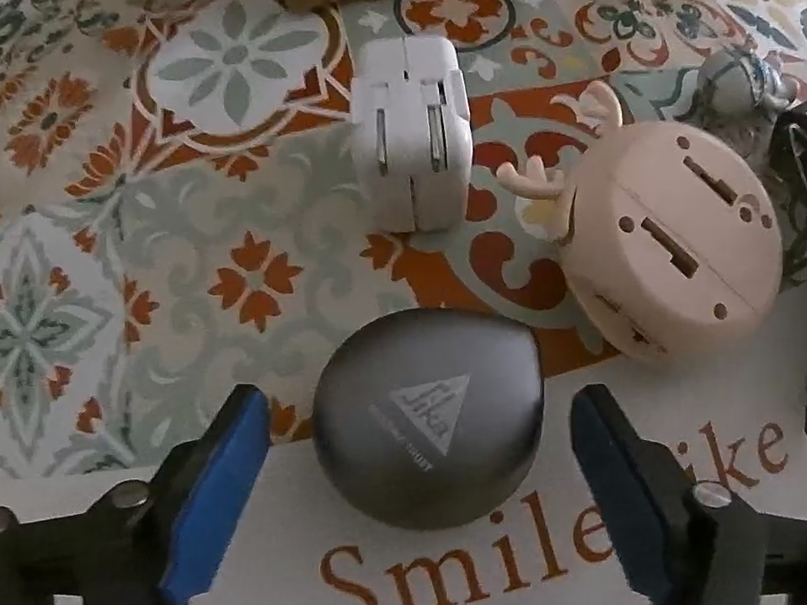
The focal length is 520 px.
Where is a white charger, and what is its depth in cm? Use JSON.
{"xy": [408, 99], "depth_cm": 12.4}
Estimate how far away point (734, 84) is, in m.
0.159
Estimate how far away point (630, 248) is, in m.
0.118
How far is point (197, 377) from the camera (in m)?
0.142
